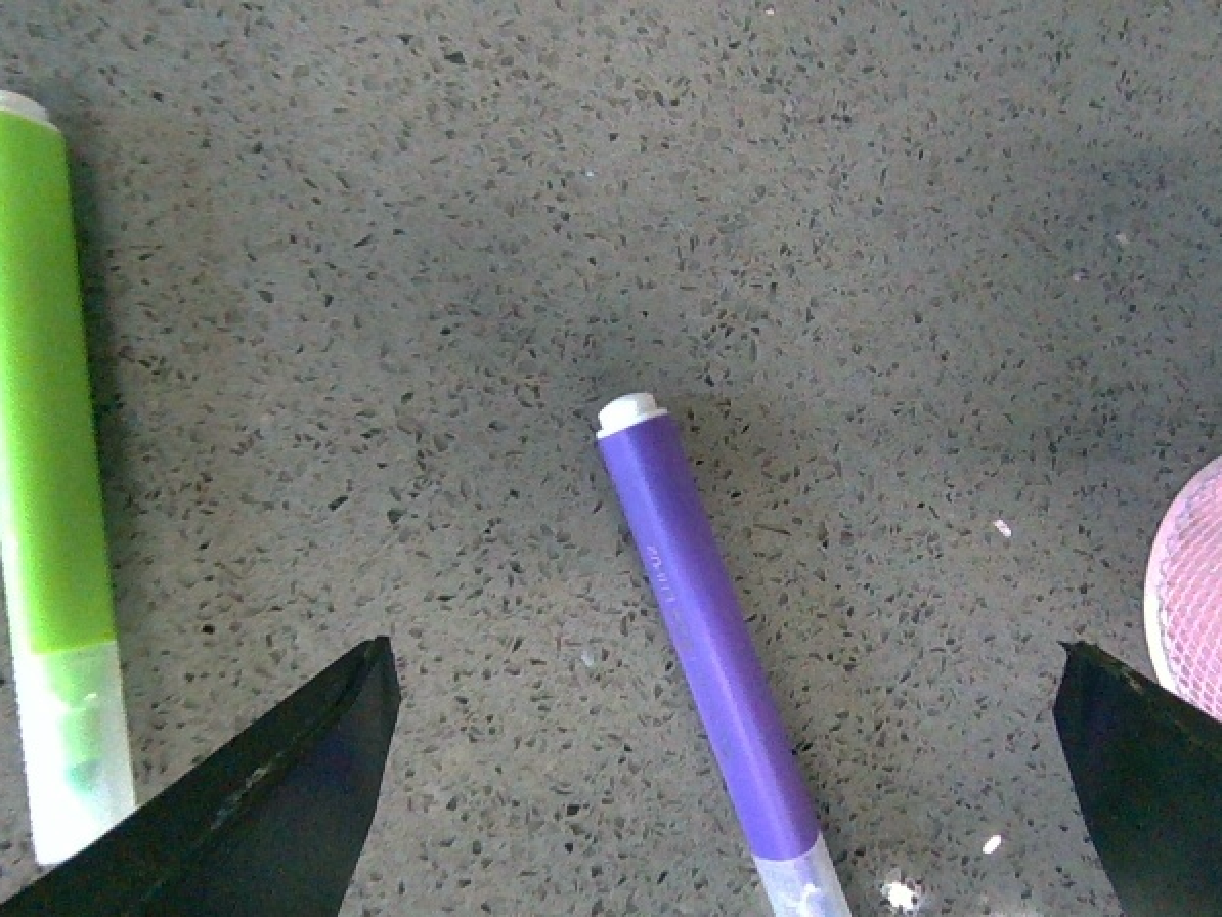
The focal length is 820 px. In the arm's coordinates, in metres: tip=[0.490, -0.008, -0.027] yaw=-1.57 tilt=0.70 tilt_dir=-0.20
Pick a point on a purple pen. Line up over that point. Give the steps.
Purple pen: at (641, 451)
Going straight down, the gripper lands at: (628, 655)
Error right in the image: about -0.001 m
Error up in the image: about 0.039 m
Image right, in the arm's axes = (cos(yaw), sin(yaw)) = (cos(-1.57), sin(-1.57)) = (0.001, -1.000)
Image up, in the arm's axes = (-sin(yaw), cos(yaw)) = (1.000, 0.001)
Move = error right * image right + error up * image up = -0.001 * (0.001, -1.000) + 0.039 * (1.000, 0.001) = (0.039, 0.001) m
Target = tip + move = (0.490, -0.008) + (0.039, 0.001) = (0.529, -0.007) m
Distance to move = sqrt(0.039^2 + 0.001^2) = 0.039 m
Lined up already (within 0.02 m)? 0.039 >= 0.02, so no
